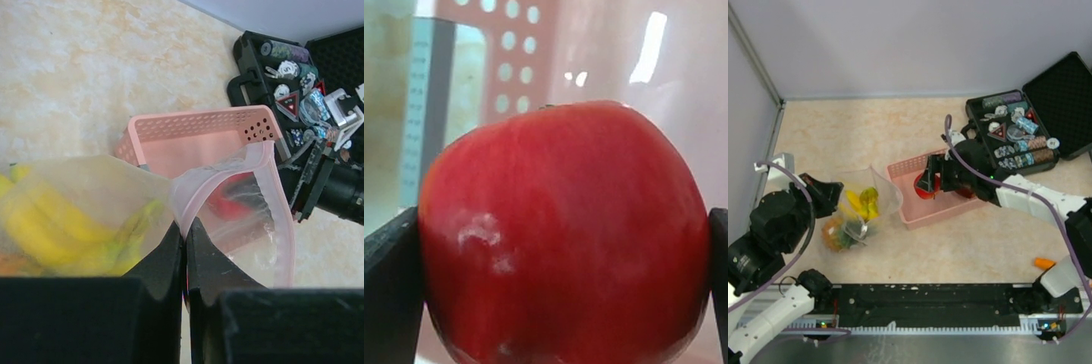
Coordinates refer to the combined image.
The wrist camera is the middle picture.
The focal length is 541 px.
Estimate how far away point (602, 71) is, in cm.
27.1
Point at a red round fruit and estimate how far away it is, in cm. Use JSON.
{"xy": [564, 246], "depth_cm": 10.9}
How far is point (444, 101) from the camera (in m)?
0.227
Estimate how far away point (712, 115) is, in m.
0.243
